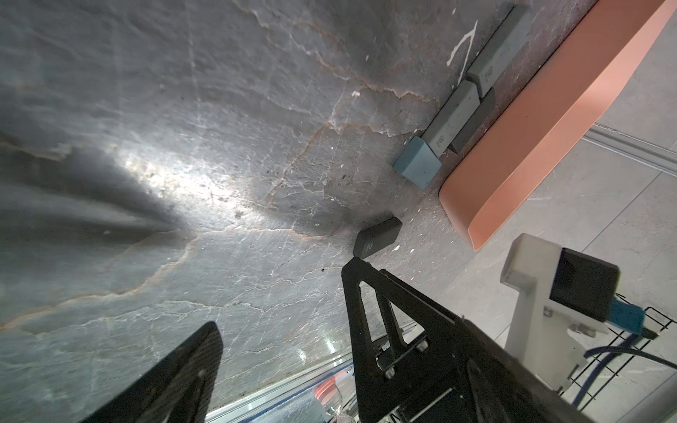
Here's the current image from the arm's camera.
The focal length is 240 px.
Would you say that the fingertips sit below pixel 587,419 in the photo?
no
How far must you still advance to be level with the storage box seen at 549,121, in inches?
5.6
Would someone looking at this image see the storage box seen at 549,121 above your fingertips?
yes
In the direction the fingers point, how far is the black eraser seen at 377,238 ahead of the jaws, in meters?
0.098
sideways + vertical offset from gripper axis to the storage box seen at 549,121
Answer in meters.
right 0.176, then up 0.056
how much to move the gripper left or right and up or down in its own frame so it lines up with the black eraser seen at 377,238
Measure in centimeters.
right 3.3, then down 2.3
